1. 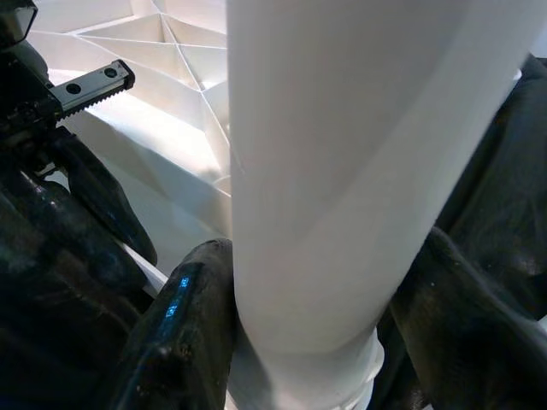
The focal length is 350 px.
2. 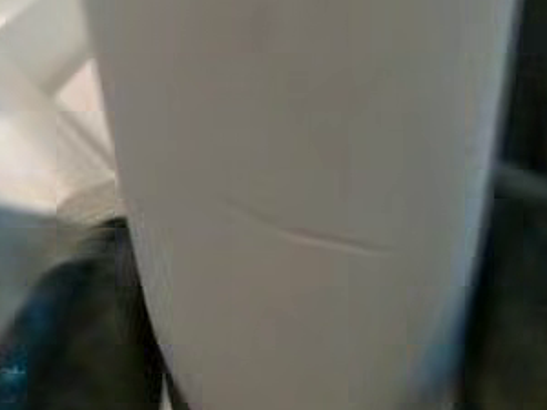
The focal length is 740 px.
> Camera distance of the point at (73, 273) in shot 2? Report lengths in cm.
7.1
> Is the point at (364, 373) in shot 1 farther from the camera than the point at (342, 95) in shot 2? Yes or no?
yes
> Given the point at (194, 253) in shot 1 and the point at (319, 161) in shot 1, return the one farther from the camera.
point at (194, 253) in shot 1
